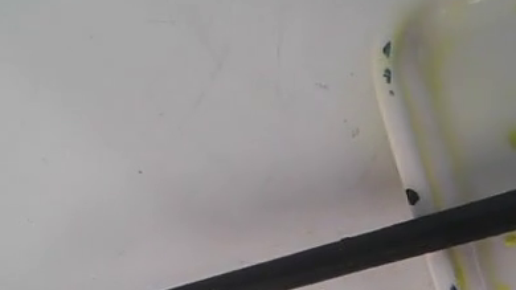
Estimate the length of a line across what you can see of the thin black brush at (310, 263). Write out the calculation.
True size ≈ 1.0 cm
Opposite edges: (307, 251), (315, 283)
Size in pixels = √((315 - 307)² + (283 - 251)²) = 33 px
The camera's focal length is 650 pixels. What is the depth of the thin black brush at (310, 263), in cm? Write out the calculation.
Distance from the camera = focal length · true size / size in pixels = 650 · 1.0 / 33 = 19.7 cm
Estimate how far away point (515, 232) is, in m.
0.222
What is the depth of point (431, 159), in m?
0.219
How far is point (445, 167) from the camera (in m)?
0.221
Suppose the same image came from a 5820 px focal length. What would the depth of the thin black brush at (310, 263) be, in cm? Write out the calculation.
Distance from the camera = focal length · true size / size in pixels = 5820 · 1.0 / 33 = 176.4 cm
